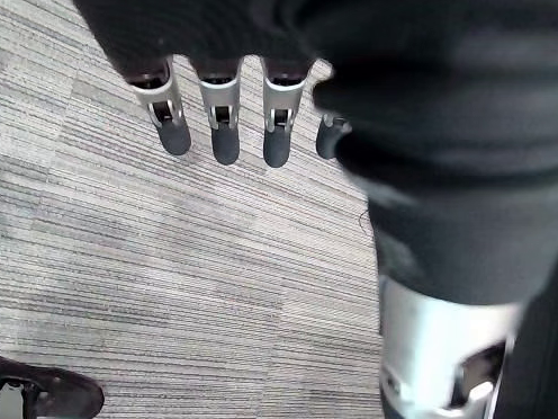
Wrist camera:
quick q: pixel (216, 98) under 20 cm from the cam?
Yes
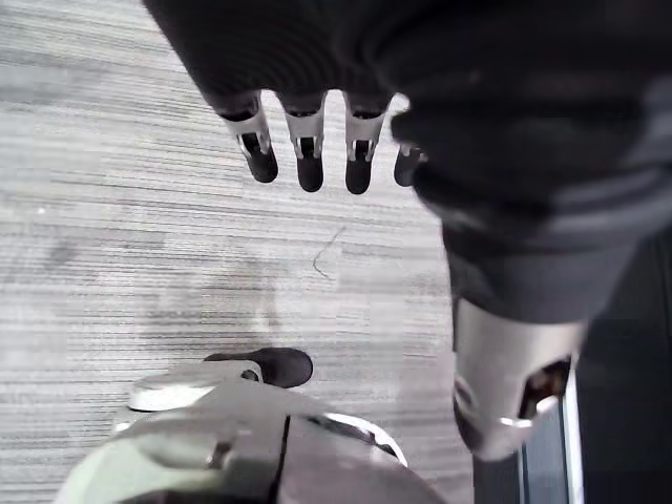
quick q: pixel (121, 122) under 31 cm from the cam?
No
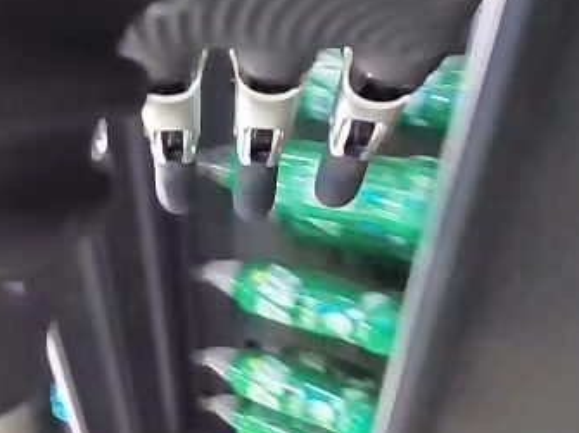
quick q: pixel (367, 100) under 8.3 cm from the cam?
No
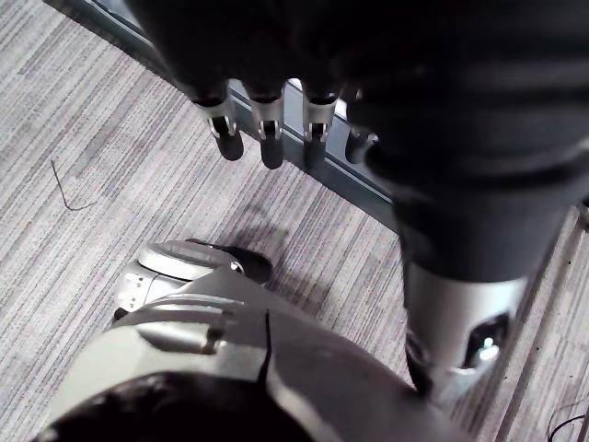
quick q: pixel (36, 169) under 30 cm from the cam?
No
